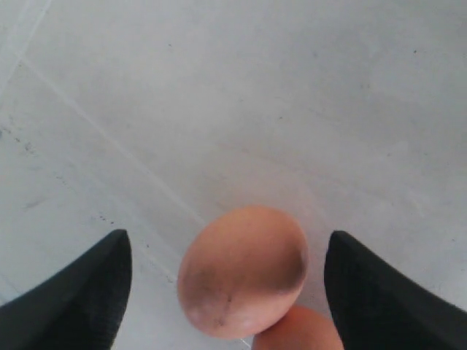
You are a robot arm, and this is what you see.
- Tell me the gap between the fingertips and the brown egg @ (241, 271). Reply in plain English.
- About 0.6 cm.
